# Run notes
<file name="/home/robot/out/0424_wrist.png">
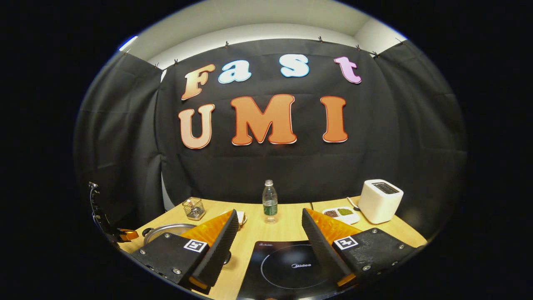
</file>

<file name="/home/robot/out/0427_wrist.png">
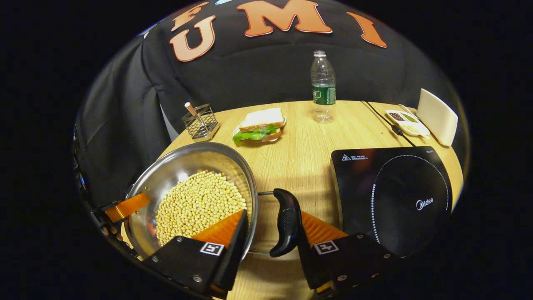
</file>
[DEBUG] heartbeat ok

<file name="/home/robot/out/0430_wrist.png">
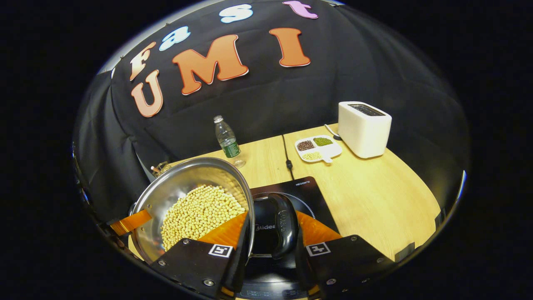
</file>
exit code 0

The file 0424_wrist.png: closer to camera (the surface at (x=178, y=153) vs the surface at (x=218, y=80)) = The surface at (x=218, y=80)
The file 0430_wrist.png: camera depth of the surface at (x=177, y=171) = 9.1 inches
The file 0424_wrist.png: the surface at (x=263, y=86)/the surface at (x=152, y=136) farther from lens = The surface at (x=152, y=136)
